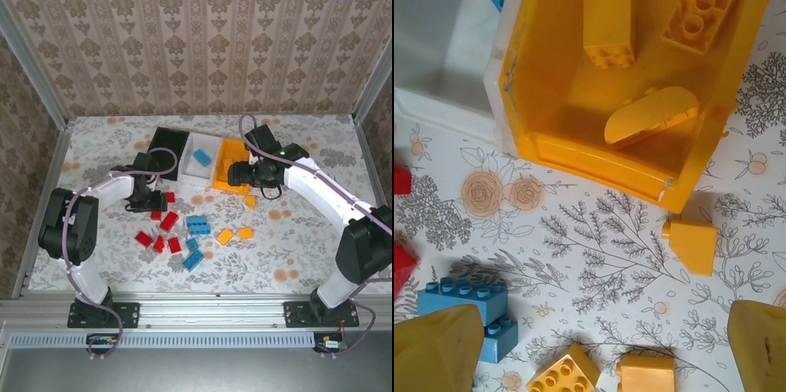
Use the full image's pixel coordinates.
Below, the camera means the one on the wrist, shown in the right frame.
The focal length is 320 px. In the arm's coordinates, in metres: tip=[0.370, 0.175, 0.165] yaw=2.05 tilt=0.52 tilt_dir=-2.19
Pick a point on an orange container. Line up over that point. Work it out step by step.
Orange container: at (599, 159)
Where the gripper would land: (653, 245)
Gap right in the image ≈ -0.029 m
Gap up in the image ≈ 0.060 m
Image right, in the arm's axes = (cos(yaw), sin(yaw)) = (cos(2.05), sin(2.05)) = (-0.461, 0.887)
Image up, in the arm's axes = (-sin(yaw), cos(yaw)) = (-0.887, -0.461)
Move = gap right · image right + gap up · image up = -0.029 · (-0.461, 0.887) + 0.060 · (-0.887, -0.461) = (-0.040, -0.053) m
Goal = tip + move = (0.370, 0.175) + (-0.040, -0.053) = (0.330, 0.122) m
Length of the move = √((-0.040)² + (-0.053)²) = 0.066 m
Lined up to begin with (within 0.02 m)? 0.066 ≥ 0.02, so no
